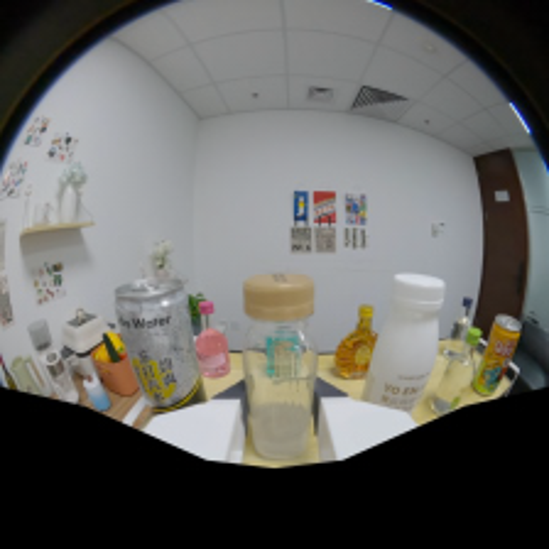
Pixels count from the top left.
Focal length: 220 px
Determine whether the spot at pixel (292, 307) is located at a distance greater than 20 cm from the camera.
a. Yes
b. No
b.
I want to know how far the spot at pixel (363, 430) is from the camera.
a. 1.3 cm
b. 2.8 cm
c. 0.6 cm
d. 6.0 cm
d.
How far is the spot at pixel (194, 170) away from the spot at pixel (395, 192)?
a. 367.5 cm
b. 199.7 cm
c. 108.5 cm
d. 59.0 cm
b.
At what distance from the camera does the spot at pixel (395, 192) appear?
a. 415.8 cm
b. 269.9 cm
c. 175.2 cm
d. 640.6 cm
c.
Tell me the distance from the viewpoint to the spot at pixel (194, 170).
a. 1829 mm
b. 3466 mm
a.
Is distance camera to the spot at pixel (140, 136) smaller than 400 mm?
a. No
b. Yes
a.
